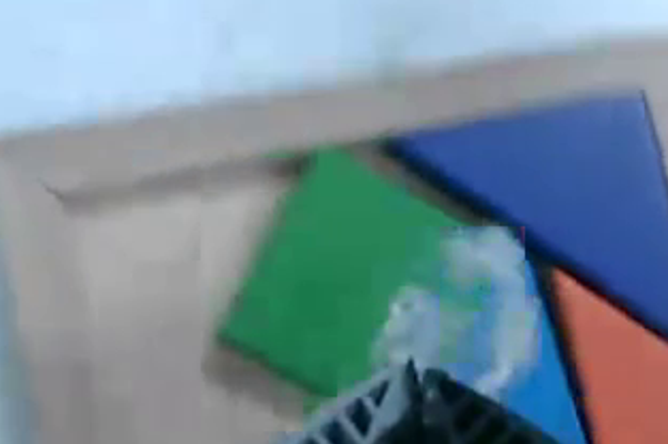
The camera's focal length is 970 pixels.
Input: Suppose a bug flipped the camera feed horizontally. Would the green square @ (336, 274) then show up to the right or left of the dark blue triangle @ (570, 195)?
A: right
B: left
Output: A
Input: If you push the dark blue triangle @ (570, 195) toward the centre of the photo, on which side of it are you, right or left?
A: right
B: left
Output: A
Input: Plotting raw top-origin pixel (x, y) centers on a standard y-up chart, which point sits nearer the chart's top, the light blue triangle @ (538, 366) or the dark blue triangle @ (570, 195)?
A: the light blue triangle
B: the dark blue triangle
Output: A
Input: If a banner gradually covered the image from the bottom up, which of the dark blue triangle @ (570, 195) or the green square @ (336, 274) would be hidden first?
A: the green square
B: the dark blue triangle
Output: A
